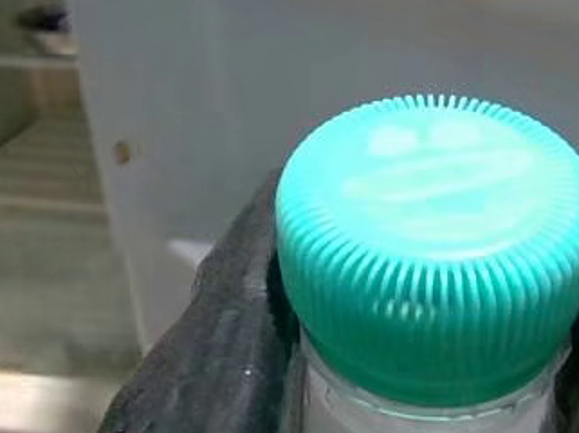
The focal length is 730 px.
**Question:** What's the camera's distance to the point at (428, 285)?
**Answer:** about 61 mm

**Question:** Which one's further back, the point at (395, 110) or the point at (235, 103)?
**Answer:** the point at (235, 103)

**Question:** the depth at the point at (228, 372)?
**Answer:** about 63 mm

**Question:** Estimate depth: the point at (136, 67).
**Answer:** about 439 mm

